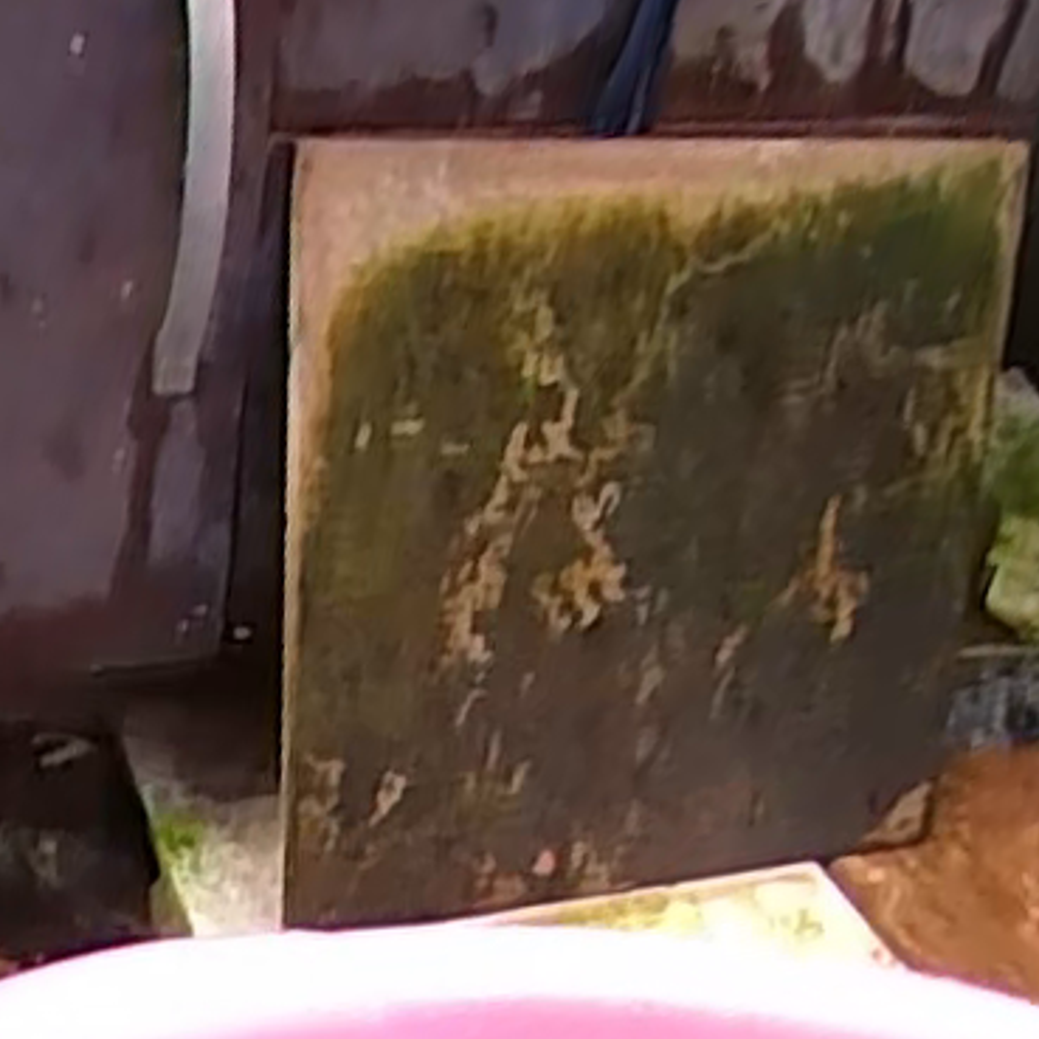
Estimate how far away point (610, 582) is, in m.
0.688
